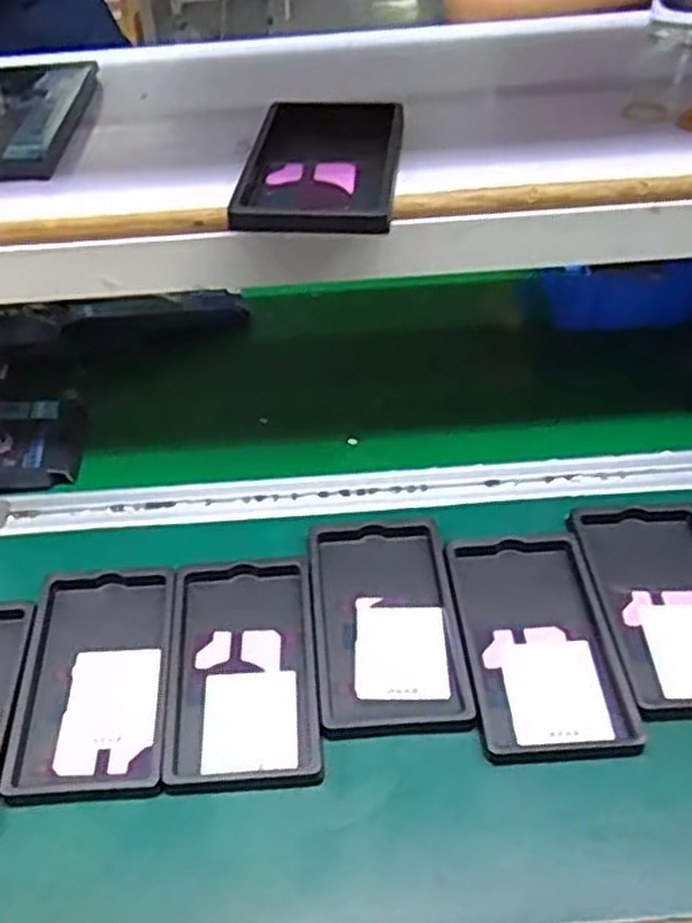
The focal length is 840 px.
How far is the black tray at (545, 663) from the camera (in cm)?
53.6
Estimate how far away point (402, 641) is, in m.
0.545
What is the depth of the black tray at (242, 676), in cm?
53.4
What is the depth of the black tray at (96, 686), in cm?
53.4
